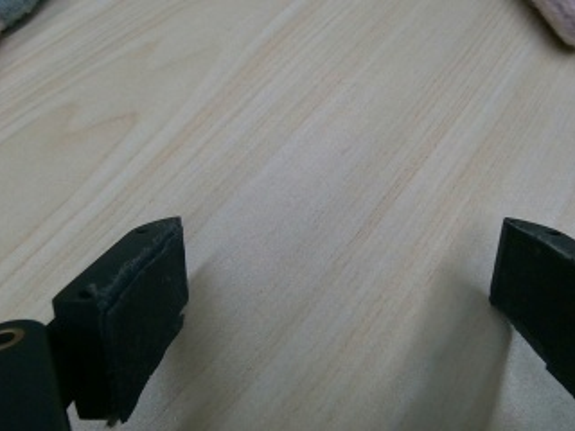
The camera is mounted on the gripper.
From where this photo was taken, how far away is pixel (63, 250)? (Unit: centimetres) 11.3 centimetres.
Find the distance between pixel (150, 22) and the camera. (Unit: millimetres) 158 millimetres.
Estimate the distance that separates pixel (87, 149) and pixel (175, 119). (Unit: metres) 0.030 metres.
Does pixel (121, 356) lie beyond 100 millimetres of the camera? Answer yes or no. No.
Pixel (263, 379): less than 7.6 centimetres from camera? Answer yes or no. No.
